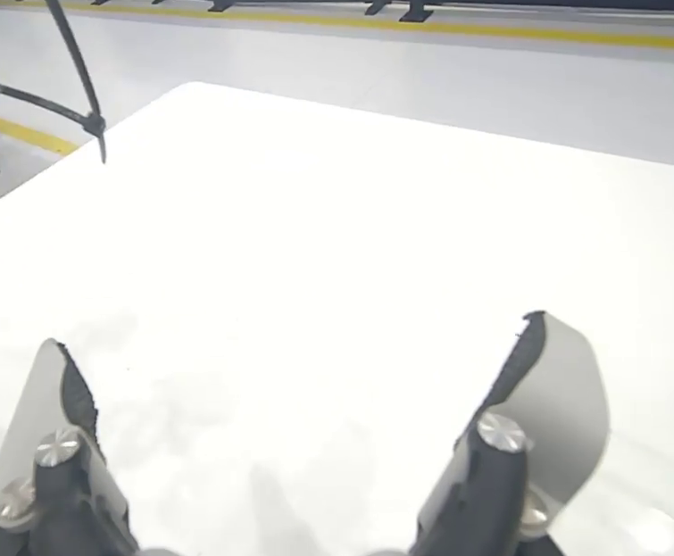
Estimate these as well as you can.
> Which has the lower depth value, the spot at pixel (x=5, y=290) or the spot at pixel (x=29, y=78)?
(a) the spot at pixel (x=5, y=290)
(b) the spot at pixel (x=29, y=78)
a
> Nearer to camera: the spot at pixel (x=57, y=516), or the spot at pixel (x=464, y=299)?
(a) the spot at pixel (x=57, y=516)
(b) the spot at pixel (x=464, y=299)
a
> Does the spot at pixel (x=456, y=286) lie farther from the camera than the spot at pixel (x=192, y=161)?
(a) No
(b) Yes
a
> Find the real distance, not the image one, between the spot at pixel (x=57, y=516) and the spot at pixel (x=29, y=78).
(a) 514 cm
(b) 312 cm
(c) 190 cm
b
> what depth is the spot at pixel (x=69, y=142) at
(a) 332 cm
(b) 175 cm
b
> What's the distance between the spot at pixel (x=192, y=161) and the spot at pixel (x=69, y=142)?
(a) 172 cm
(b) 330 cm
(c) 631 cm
a
